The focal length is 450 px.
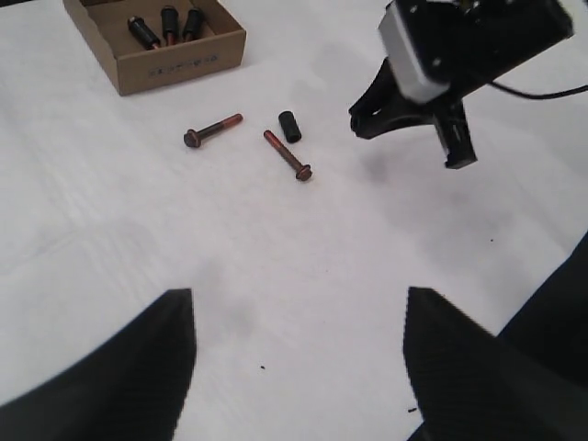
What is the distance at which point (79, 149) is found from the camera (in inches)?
17.77

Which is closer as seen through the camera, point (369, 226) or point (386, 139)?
point (369, 226)

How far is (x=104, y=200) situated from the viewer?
0.431m

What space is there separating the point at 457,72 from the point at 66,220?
0.352 metres

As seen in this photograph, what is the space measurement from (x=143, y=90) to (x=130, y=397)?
475 millimetres

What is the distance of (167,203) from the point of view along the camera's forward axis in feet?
1.461

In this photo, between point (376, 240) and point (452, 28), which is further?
point (376, 240)

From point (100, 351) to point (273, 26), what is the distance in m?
0.598

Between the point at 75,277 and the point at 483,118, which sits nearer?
the point at 75,277

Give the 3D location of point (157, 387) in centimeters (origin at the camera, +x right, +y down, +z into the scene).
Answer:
(-2.7, 3.7, 9.2)

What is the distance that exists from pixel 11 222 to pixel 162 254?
130mm

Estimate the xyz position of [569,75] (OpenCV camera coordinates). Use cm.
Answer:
(44.3, -20.2, 74.0)

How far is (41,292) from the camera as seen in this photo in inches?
14.82

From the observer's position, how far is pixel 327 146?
21.04 inches

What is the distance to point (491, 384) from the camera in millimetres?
74

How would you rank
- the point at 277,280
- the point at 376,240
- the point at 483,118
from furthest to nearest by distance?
1. the point at 483,118
2. the point at 376,240
3. the point at 277,280

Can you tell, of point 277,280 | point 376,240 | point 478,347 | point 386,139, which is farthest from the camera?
point 386,139

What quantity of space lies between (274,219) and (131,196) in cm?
14.1

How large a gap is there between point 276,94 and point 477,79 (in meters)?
0.272

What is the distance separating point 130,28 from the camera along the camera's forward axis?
53.1 centimetres

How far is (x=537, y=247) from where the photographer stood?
21.06 inches

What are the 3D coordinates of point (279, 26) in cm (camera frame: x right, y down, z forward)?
(-2.0, -23.9, 62.4)

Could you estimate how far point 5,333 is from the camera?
0.356m
